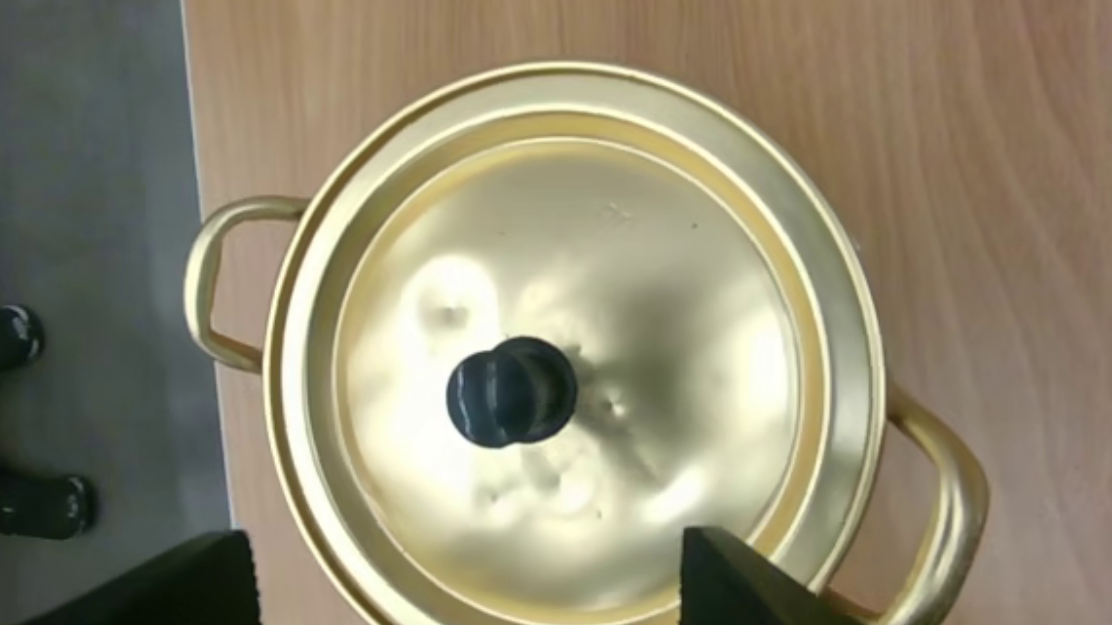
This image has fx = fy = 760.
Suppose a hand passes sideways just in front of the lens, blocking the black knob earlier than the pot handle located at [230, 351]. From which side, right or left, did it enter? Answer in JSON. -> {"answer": "right"}
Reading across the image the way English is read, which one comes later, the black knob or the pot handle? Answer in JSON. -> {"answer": "the black knob"}
